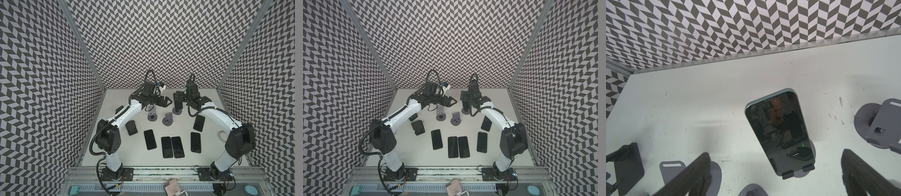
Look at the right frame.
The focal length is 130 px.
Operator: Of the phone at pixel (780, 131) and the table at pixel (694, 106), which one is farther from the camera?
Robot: the table
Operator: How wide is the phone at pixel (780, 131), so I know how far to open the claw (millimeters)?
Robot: approx. 67 mm
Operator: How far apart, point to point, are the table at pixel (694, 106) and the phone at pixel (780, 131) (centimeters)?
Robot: approx. 33.4 cm
